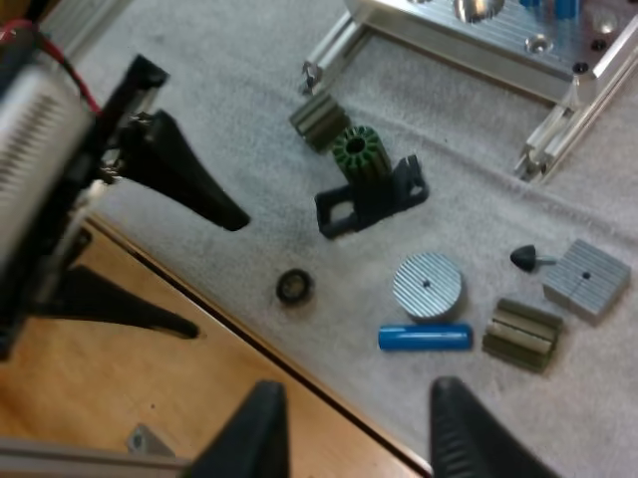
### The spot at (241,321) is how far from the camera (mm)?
Around 499 mm.

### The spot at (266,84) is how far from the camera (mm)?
Around 592 mm.

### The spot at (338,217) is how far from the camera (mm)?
Around 501 mm.

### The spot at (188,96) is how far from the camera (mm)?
Around 624 mm.

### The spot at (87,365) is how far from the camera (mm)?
Around 531 mm.

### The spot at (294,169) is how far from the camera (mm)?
Around 540 mm.

